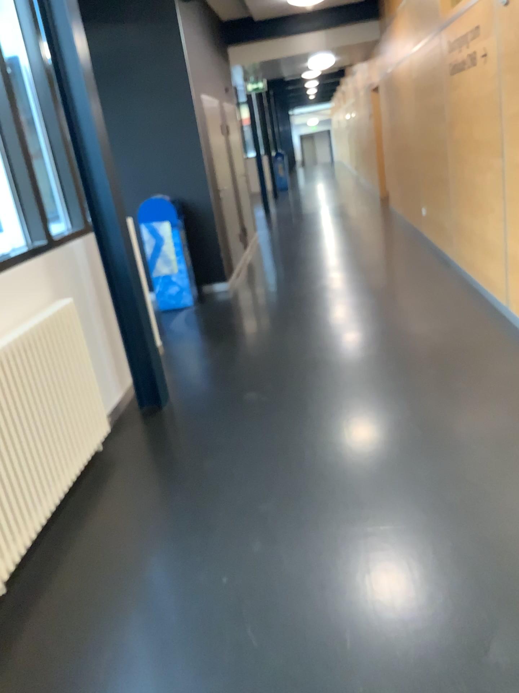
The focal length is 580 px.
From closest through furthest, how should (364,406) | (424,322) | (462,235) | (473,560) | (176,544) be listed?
(473,560)
(176,544)
(364,406)
(424,322)
(462,235)

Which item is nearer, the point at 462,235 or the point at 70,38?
the point at 70,38

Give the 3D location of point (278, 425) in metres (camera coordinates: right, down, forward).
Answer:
(0.11, 0.46, 3.11)

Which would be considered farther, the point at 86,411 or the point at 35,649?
the point at 86,411

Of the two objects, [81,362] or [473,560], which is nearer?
[473,560]

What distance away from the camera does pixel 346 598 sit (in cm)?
187

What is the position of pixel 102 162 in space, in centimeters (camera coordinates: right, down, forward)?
(-83, -95, 313)

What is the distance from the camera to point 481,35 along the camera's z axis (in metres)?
3.85

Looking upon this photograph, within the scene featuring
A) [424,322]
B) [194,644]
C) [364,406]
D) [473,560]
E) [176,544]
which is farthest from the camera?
[424,322]

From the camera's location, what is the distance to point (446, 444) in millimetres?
2639

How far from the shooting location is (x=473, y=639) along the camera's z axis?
166 centimetres

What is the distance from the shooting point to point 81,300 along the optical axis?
3236mm

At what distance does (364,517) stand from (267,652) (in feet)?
2.25

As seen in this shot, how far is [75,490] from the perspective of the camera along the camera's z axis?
110 inches

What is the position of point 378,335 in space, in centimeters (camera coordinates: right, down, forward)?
(85, -2, 415)

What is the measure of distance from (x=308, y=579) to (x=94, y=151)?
2.36 metres

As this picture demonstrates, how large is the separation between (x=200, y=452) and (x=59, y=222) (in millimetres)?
1594

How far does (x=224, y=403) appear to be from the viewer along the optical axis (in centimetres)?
349

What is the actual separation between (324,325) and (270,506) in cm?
235

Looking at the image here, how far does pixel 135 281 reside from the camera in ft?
11.1

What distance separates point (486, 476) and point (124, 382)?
2.19m

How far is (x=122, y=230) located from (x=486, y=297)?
111 inches

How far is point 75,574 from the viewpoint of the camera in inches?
86.4
